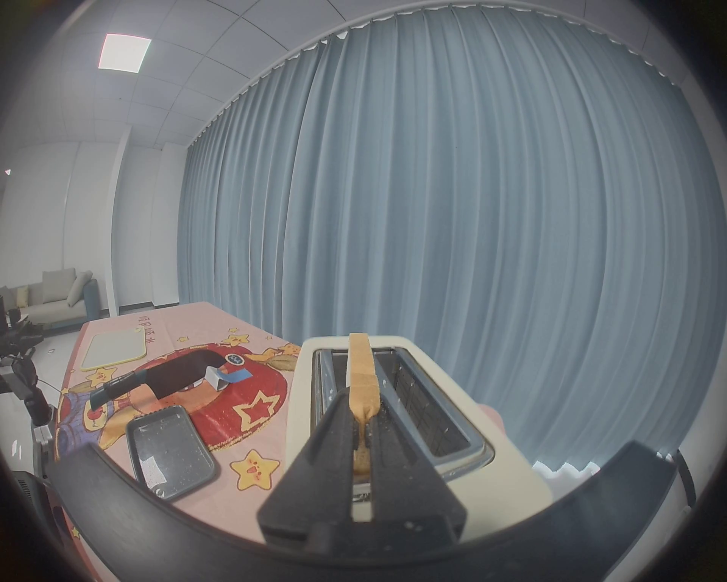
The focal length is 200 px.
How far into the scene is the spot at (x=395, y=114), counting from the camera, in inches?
29.8
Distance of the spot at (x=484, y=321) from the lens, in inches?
29.4
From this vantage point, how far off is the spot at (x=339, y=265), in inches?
40.0
